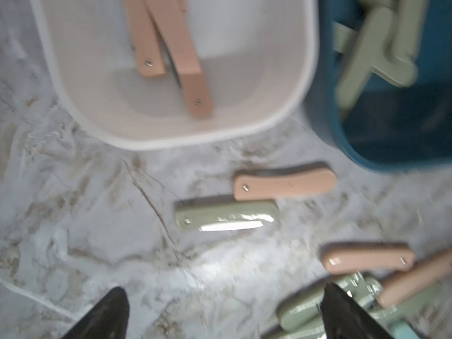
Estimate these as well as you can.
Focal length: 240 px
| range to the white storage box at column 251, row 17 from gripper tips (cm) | 20.0 |
